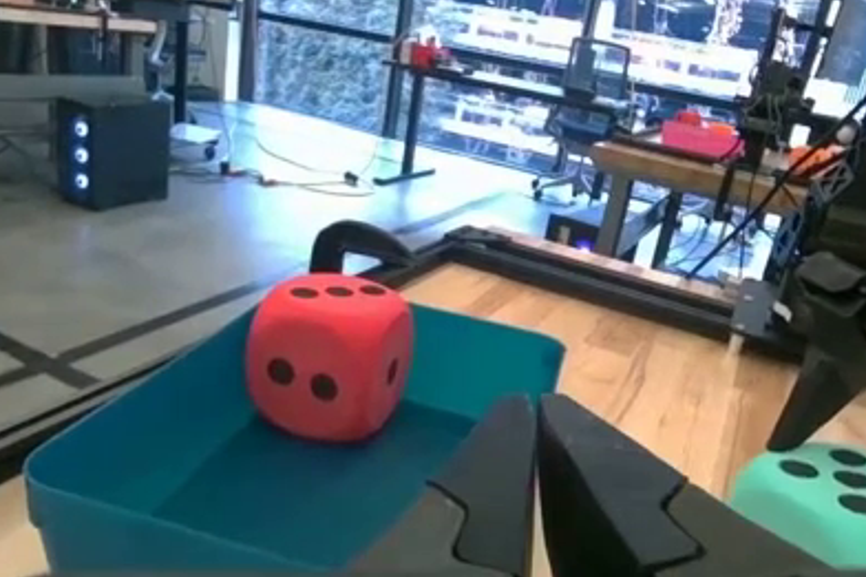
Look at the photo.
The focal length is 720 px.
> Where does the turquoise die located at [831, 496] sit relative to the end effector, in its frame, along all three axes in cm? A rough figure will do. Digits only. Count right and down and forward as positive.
[14, 13, 16]
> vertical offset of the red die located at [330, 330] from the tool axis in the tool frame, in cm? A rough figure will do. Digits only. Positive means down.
10
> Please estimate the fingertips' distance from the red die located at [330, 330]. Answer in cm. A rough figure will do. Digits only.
30
